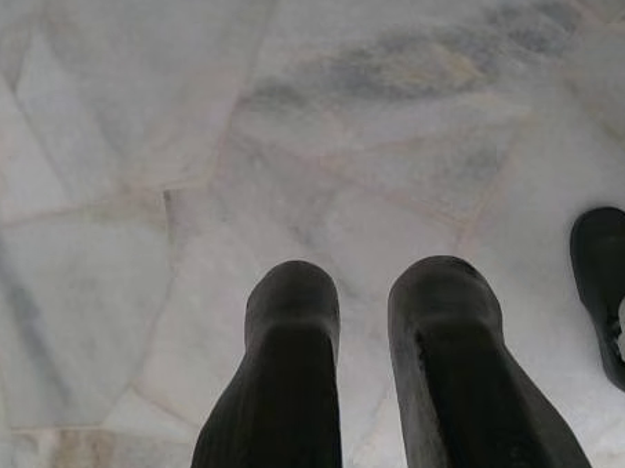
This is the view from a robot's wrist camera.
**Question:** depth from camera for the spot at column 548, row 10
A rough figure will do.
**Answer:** 58 centimeters

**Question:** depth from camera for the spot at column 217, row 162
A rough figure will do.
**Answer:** 69 centimeters

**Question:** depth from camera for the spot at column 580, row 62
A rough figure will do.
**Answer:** 57 centimeters

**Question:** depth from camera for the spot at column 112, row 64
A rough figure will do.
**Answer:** 74 centimeters

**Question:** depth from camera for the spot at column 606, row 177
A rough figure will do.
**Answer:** 56 centimeters

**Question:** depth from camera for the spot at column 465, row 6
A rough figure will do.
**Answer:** 60 centimeters

